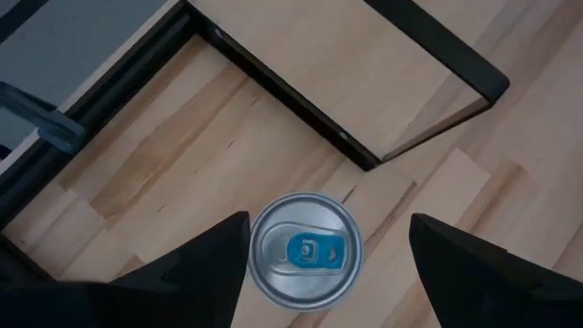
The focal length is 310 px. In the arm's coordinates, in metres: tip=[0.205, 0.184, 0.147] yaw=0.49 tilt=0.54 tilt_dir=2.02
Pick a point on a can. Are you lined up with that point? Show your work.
Can: at (306, 244)
Where the gripper would land: (332, 231)
Offset right in the image ~ -0.011 m
Offset up in the image ~ -0.006 m
Image right, in the arm's axes = (cos(yaw), sin(yaw)) = (cos(0.49), sin(0.49)) = (0.882, 0.471)
Image up, in the arm's axes = (-sin(yaw), cos(yaw)) = (-0.471, 0.882)
Move = offset right * image right + offset up * image up = -0.011 * (0.882, 0.471) + (-0.006) * (-0.471, 0.882) = (-0.007, -0.010) m
Target = tip + move = (0.205, 0.184) + (-0.007, -0.010) = (0.198, 0.174) m
Length of the move = sqrt((-0.007)**2 + (-0.010)**2) = 0.012 m
Lined up (within 0.02 m)? 0.012 < 0.02, so yes
